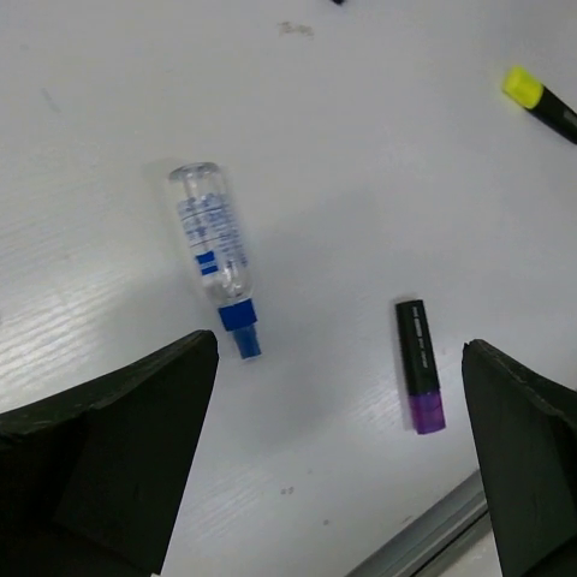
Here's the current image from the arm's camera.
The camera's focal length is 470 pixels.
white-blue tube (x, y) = (215, 247)
